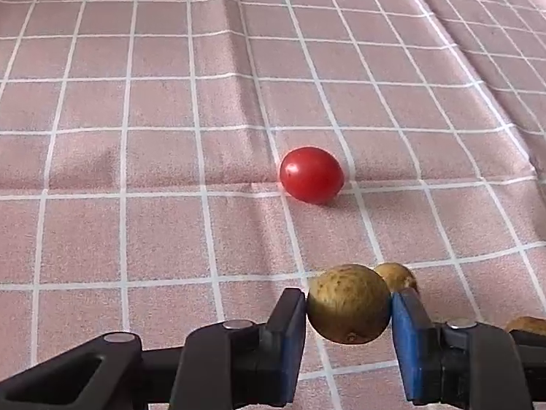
Q1. Leaving out the nearer of the red cherry tomato at (310, 175) and the small brown round fruit at (349, 304) to the camera, is the red cherry tomato at (310, 175) the one left?
A1. yes

Q2. Suppose a sound pulse were emitted from the camera. Which would it hit sooner, the small brown round fruit at (349, 304) or the red cherry tomato at (310, 175)?
A2. the small brown round fruit

Q3. If this image loads line by line from the top down, which of the red cherry tomato at (310, 175) or the small brown round fruit at (349, 304) appears on screen first?
A3. the red cherry tomato

